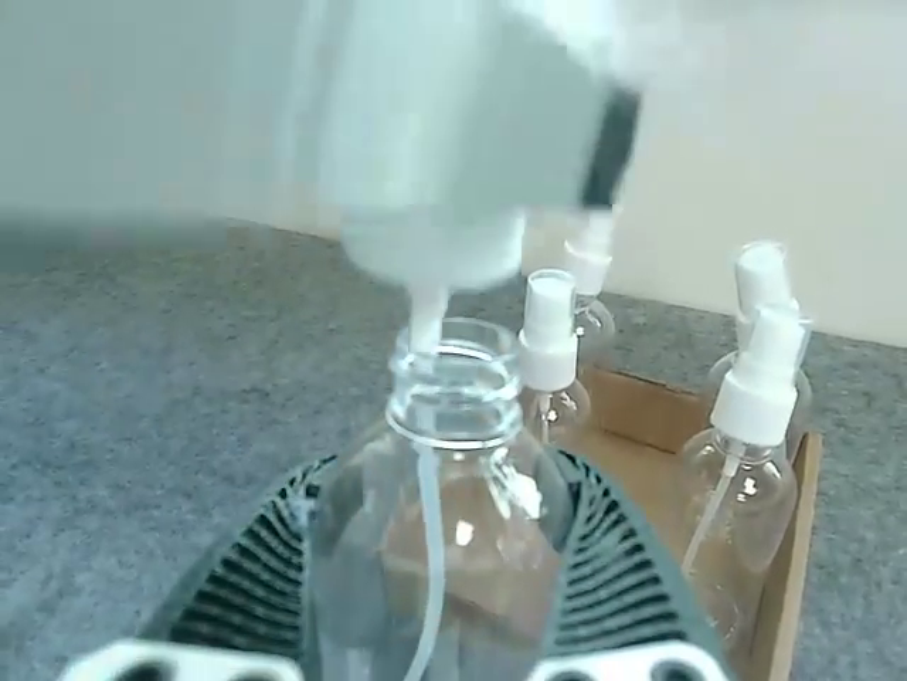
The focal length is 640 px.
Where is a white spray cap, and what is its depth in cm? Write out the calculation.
Location: (549, 344)
Opposite edges: (548, 270), (548, 390)
Span in pixels = 390 - 270 = 120 px
Physical span ≈ 4.5 cm
Depth = focal length * physical span / span in pixels = 640 * 4.5 / 120 = 24.0 cm
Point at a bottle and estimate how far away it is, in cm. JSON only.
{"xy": [553, 397], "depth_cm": 24.3}
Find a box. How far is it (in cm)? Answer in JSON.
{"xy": [644, 419], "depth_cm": 34.2}
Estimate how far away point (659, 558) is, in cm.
9.0
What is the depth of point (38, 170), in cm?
69.6
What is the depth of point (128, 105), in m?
0.593
